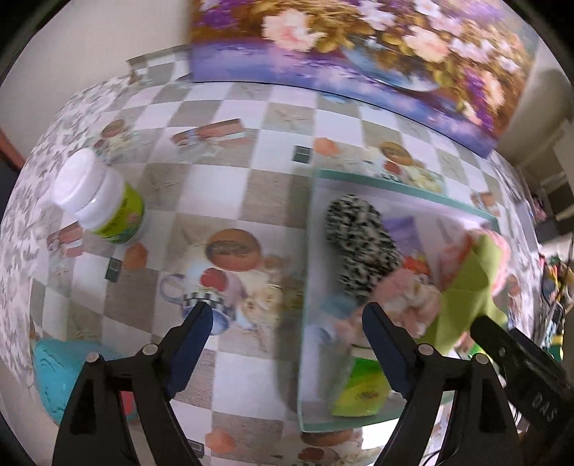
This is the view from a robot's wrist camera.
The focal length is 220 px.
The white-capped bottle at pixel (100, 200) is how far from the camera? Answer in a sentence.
From the viewpoint of this photo, the white-capped bottle at pixel (100, 200) is 12.1 centimetres away.
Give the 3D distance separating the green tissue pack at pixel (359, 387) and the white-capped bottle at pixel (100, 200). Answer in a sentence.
The segment joining the green tissue pack at pixel (359, 387) and the white-capped bottle at pixel (100, 200) has a length of 24.5 centimetres.
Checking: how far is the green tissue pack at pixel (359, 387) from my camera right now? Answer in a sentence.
The distance between the lens and the green tissue pack at pixel (359, 387) is 13.7 centimetres.
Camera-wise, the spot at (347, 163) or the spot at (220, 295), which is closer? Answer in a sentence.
Comparing the spot at (347, 163) with the spot at (220, 295), the nearer to the camera is the spot at (220, 295).
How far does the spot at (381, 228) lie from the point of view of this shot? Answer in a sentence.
Along the camera's viewing axis, the spot at (381, 228) is 17.4 centimetres out.
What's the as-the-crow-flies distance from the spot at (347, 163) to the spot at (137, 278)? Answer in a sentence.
The direct distance between the spot at (347, 163) and the spot at (137, 278) works out to 26.0 centimetres.
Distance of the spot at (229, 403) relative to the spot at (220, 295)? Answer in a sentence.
From the spot at (220, 295) to the spot at (229, 403) it is 10.3 centimetres.
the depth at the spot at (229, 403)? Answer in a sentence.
Looking through the camera, the spot at (229, 403) is about 15.6 centimetres away.
